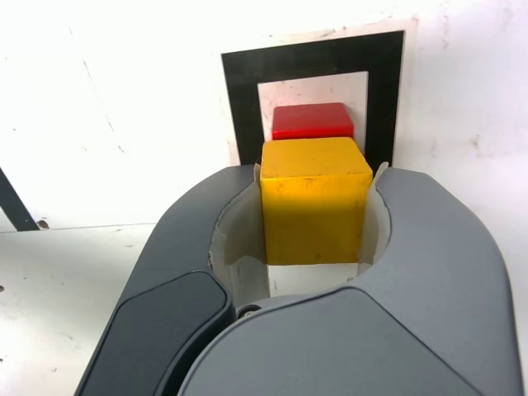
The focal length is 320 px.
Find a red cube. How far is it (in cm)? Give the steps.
Position in the image: (319, 120)
Edges: (273, 122), (351, 119)
Apparent span = sqrt((351 - 273)**2 + (122 - 119)**2) = 78 px
Real span ~ 3.9 cm
Distance from the camera = focal length * real span / apparent span = 320 * 3.9 / 78 = 16.0 cm
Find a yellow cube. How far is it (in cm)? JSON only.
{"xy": [316, 181], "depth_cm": 11.3}
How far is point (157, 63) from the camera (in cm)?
18.2
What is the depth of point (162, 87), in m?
0.189
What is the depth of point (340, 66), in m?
0.177
